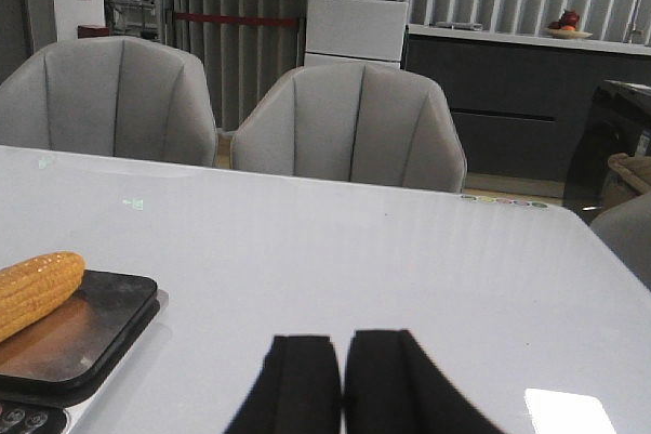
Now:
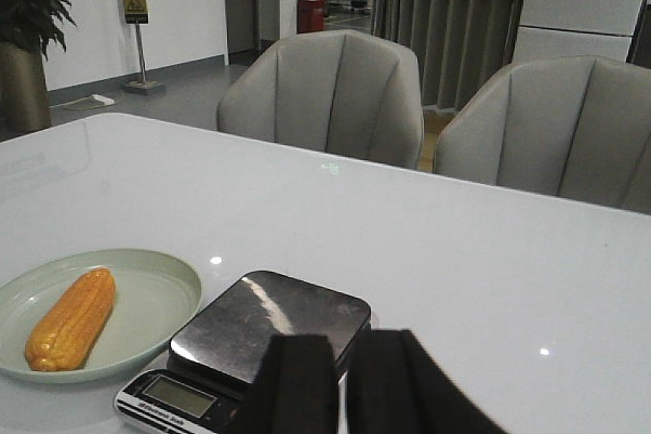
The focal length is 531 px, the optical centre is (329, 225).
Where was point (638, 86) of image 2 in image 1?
[401, 85]
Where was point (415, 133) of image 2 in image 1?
[208, 137]
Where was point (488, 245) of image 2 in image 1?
[283, 224]
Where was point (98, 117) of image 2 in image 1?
out of view
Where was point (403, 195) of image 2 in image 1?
[198, 189]
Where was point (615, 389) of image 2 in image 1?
[401, 325]
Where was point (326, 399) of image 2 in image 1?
on the gripper
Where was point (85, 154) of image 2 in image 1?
out of view
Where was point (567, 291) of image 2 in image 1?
[356, 254]
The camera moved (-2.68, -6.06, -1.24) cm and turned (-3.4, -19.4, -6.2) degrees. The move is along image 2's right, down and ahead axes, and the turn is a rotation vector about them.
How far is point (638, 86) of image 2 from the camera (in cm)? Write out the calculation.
Match in image 1: (401, 85)
Lens distortion: small
Corrected for the turn = (401, 85) rotated by (3.4, 19.4, 6.2) degrees = (624, 52)
Disparity in y = 52 − 86 = -34 px
Pixels from centre = 52 − 225 = -173 px
Depth = (focal length × move down − pixels from centre × move ahead) / disparity = (531 × (-6.06) − (-173) × (-1.24)) / (-34) = (-3217.86 − 214.52) / (-34) = -3432.38 / (-34) = 101.0 cm
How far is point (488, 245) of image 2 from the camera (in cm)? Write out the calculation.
Match in image 1: (283, 224)
Lens distortion: small
Corrected for the turn = (283, 224) rotated by (3.4, 19.4, 6.2) degrees = (468, 197)
Disparity in y = 197 − 245 = -48 px
Pixels from centre = 197 − 225 = -28 px
Depth = (focal length × move down − pixels from centre × move ahead) / disparity = (531 × (-6.06) − (-28) × (-1.24)) / (-48) = (-3217.86 − 34.72) / (-48) = -3252.58 / (-48) = 67.8 cm
